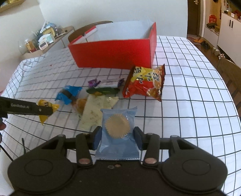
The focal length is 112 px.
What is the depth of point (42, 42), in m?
0.695
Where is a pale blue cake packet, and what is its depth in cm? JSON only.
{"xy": [118, 132], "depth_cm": 12.4}
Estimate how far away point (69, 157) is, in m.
0.203
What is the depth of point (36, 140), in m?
0.239
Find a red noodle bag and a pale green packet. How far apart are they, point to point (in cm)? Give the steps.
Red noodle bag: at (144, 83), depth ≈ 22.4 cm
Pale green packet: at (96, 111), depth ≈ 21.4 cm
Gap across the image ≈ 11.2 cm
Depth gap = 22.4 - 21.4 = 1.0 cm
Total distance = √(gap across the image² + depth gap²) = √(11.2² + 1.0²) = 11.2 cm
